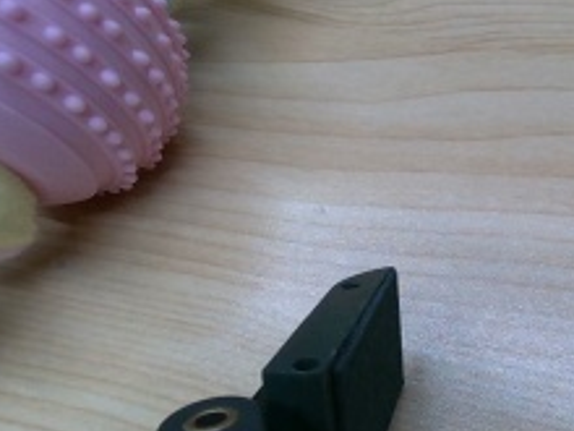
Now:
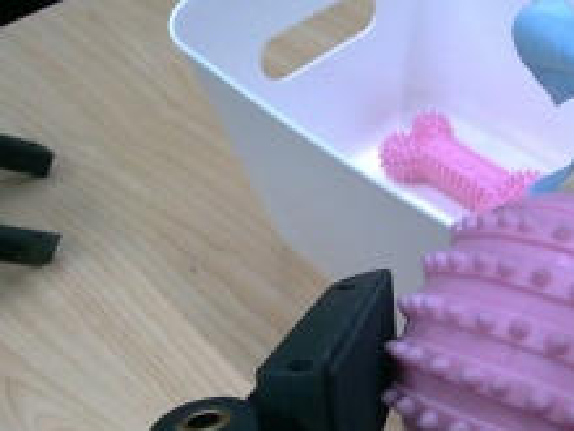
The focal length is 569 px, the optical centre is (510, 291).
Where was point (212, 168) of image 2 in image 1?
out of view
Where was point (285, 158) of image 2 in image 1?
out of view
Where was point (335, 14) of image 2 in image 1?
out of view
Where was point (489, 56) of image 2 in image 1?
out of view
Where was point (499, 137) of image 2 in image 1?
out of view
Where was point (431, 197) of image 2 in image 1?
out of view
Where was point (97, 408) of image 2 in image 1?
out of view
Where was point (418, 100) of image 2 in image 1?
out of view
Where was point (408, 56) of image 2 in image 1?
out of view
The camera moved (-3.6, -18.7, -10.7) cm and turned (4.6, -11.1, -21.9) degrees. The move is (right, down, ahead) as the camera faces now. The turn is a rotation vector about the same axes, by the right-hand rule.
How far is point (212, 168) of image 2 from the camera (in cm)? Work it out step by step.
In image 1: out of view, so can't triangulate
Estimated depth ≈ 39.5 cm
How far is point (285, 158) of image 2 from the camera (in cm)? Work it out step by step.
In image 1: out of view, so can't triangulate
Estimated depth ≈ 23.6 cm
